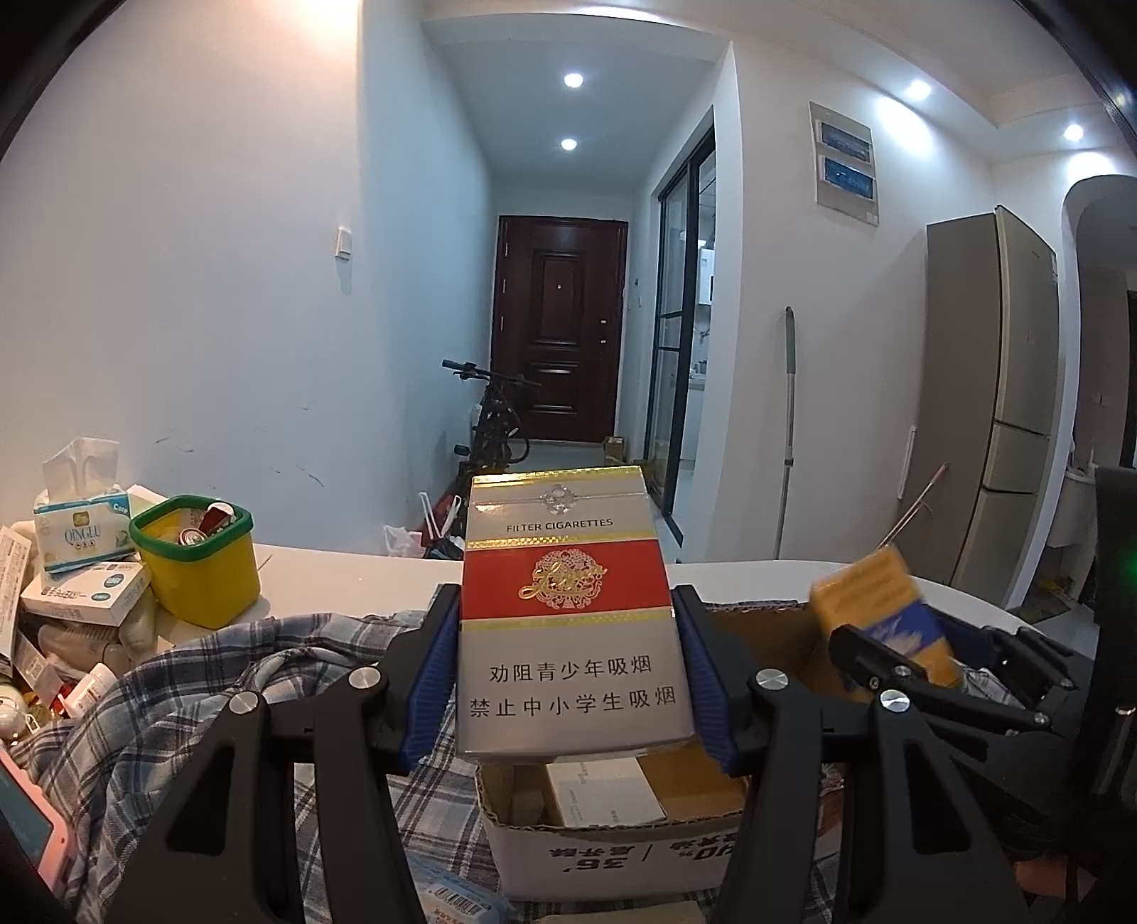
the cardboard box at (570,659) - width (cm): 5.3
shallower of the cardboard box at (570,659) and the blue plaid cloth at (293,662): cardboard box
Euclidean distance the cardboard box at (570,659) to the blue plaid cloth at (293,662) (cm): 24.9
